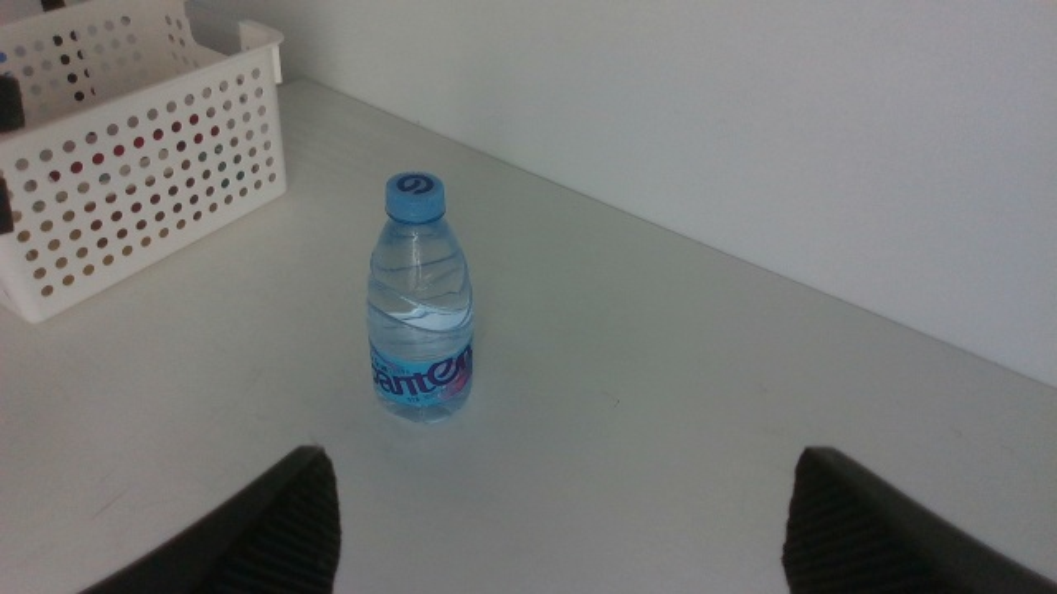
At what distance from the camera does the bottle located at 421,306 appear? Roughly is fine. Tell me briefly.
The bottle located at 421,306 sits 16 inches from the camera.

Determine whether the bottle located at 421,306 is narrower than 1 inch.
no

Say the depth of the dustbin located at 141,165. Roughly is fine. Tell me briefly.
The dustbin located at 141,165 appears at a camera distance of 21 inches.

